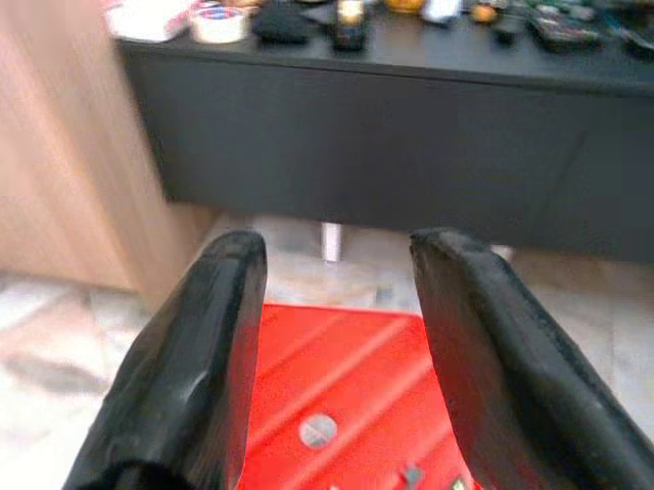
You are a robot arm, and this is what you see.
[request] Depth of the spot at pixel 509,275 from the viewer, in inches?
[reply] 2.7 in
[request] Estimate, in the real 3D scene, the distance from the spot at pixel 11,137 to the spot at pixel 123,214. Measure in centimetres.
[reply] 20.7 cm
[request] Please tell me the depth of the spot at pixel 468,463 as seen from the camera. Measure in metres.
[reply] 0.075 m
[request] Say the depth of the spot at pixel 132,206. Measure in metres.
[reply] 0.798 m
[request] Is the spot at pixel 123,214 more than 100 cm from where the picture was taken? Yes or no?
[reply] No
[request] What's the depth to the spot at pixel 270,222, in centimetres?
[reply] 119.4 cm
